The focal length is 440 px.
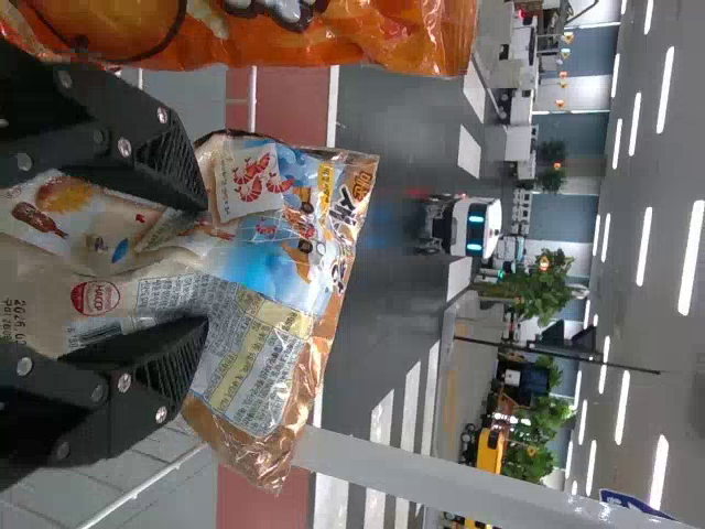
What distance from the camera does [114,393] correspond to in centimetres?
12.0

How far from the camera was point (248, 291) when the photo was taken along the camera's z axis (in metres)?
0.168

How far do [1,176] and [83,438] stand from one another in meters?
0.066

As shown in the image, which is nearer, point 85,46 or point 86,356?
point 86,356

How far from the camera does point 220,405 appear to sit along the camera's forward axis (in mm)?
180

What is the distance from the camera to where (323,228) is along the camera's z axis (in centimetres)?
19.5

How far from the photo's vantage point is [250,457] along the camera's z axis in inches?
7.35

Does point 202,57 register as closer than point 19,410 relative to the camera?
No

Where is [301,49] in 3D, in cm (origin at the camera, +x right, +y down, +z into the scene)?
(-2.3, -8.8, 17.8)

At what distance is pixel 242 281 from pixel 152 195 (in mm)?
44

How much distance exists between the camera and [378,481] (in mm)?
205

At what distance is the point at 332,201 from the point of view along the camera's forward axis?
20.3 centimetres

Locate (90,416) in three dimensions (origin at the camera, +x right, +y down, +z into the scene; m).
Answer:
(-0.070, 0.040, 0.112)

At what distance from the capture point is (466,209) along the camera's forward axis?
3946 mm

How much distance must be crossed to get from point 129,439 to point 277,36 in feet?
0.511

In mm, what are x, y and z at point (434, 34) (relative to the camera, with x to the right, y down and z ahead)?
(28, -83, 157)

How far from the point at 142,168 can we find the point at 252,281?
57mm

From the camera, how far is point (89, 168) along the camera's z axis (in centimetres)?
12.6

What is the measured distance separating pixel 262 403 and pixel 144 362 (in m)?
0.062

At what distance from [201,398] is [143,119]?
11.1 cm

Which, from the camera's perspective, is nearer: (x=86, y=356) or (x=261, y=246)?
(x=86, y=356)
